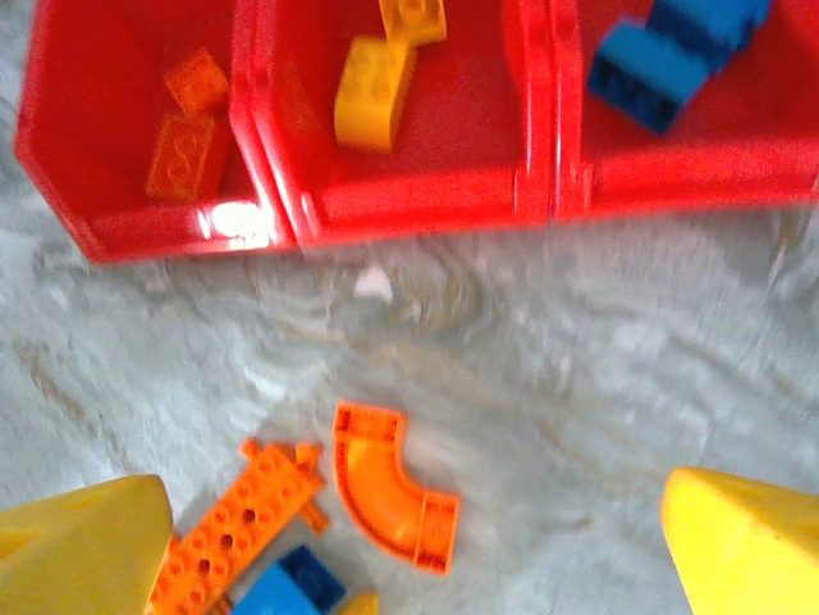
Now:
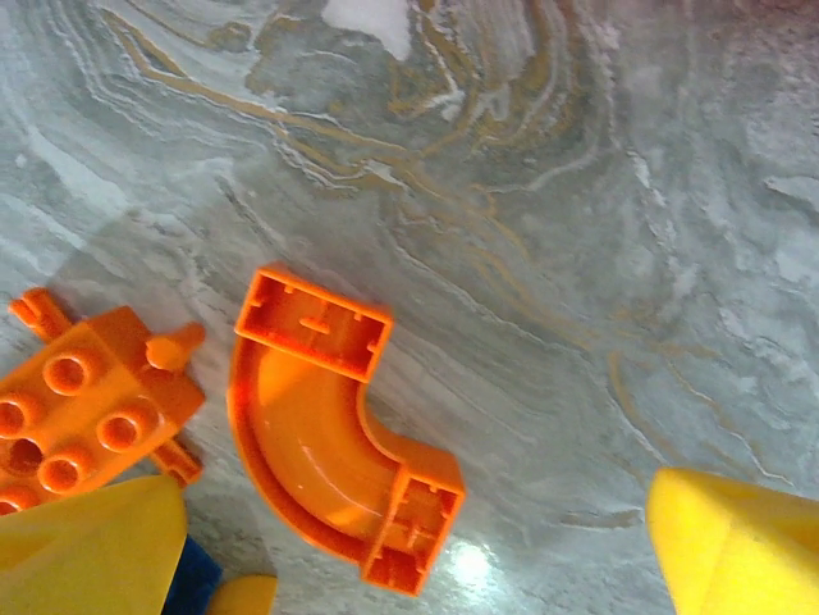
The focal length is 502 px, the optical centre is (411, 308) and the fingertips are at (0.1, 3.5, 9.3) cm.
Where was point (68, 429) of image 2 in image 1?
[265, 497]
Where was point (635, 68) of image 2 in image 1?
[499, 272]
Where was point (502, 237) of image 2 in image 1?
[457, 367]
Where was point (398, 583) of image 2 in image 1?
[435, 568]
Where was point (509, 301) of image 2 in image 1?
[469, 399]
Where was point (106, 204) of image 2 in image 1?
[275, 394]
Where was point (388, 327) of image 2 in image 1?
[398, 419]
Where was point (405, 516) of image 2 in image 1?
[429, 527]
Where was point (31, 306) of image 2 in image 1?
[248, 446]
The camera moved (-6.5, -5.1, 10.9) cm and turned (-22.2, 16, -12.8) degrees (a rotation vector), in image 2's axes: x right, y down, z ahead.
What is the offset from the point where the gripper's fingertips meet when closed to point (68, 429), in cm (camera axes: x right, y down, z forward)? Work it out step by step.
Match in image 1: (265, 497)
Lens distortion: small
With the camera's turn undone = (265, 497) rotated by (22.2, -16, 12.8) degrees = (88, 250)
Shift in y = 250 − 429 = -179 px
Pixels from centre = 250 − 308 = -58 px
Depth = (focal length × move down − pixels from centre × move ahead) ÷ shift = (502 × (-5.1) − (-58) × 10.9) ÷ (-179) = (-2560.2 − (-632.2)) ÷ (-179) = -1928 ÷ (-179) = 10.8 cm
Right of the camera ≈ -7.5 cm
Down from the camera ≈ 2.7 cm
From the fingertips = (right, down, depth) − fingertips = (-7.5, 2.7, 10.8) − (0.1, 3.5, 9.3) = (-7.6, -0.8, 1.5) cm
Is that point where the fingertips would close? no
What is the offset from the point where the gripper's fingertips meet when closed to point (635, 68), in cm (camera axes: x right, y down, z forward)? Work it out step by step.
Match in image 1: (499, 272)
Lens distortion: small
With the camera's turn undone = (499, 272) rotated by (22.2, -16, 12.8) degrees = (389, 69)
Shift in x = 389 − 635 = -246 px
Pixels from centre = 389 − 411 = -22 px
Depth = (focal length × move right − pixels from centre × move ahead) ÷ shift = (502 × (-6.5) − (-22) × 10.9) ÷ (-246) = (-3263 − (-239.8)) ÷ (-246) = -3023.2 ÷ (-246) = 12.3 cm
Right of the camera = (x − centre x) × depth ÷ focal length = (635 − 411) × 12.3 ÷ 502 = 5.5 cm
Down from the camera = (y − centre y) × depth ÷ focal length = (68 − 308) × 12.3 ÷ 502 = -5.9 cm
From the fingertips = (right, down, depth) − fingertips = (5.5, -5.9, 12.3) − (0.1, 3.5, 9.3) = (5.4, -9.4, 3.0) cm
Is that point where the fingertips would close? no
